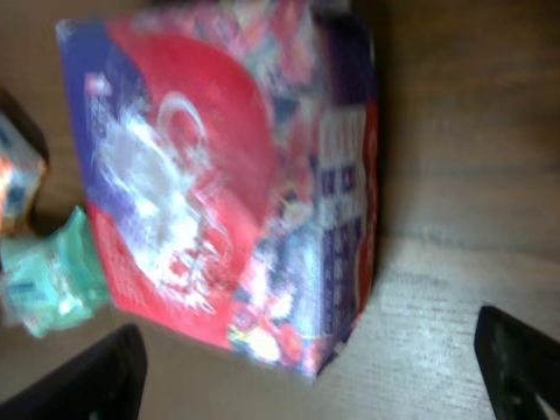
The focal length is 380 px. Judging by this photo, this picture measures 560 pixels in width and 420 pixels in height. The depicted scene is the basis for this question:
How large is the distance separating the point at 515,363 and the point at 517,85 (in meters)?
0.092

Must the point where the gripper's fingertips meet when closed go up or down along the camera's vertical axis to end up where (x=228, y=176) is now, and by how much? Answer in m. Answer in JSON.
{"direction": "up", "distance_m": 0.045}

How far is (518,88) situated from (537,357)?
92 millimetres

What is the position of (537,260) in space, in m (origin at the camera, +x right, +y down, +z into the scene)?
(0.094, 0.019, 0.133)

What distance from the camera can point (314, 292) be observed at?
0.127m

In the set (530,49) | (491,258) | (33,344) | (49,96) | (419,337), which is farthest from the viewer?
(33,344)

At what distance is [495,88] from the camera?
12.5cm

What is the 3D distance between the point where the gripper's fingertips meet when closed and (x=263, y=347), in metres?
0.052

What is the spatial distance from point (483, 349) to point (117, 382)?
86 mm

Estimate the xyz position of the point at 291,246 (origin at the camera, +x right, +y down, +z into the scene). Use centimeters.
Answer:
(0.4, 1.2, 12.5)

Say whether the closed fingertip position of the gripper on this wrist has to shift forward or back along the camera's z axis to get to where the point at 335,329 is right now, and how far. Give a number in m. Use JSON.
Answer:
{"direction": "forward", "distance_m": 0.039}

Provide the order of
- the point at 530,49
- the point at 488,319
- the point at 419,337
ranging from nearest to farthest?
the point at 488,319, the point at 530,49, the point at 419,337

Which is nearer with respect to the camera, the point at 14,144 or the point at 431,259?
the point at 431,259

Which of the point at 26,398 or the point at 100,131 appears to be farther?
the point at 100,131

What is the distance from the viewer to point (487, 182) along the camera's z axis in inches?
5.30

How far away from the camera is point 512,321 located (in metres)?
0.080

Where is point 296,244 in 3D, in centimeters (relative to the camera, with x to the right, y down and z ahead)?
(0.6, 1.1, 12.4)

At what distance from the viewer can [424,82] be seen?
0.446 feet

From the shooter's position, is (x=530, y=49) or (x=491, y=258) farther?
(x=491, y=258)

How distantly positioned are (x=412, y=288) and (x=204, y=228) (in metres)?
0.092

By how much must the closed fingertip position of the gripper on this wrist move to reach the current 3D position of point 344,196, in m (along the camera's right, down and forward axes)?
(0.017, -0.039, 0.028)

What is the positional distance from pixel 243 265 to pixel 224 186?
29mm

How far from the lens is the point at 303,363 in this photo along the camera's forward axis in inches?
5.40

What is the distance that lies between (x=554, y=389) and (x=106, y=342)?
0.089 meters

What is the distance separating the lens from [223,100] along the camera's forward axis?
0.389 feet

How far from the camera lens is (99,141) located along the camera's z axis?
15.1 centimetres

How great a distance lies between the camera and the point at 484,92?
12.7 cm
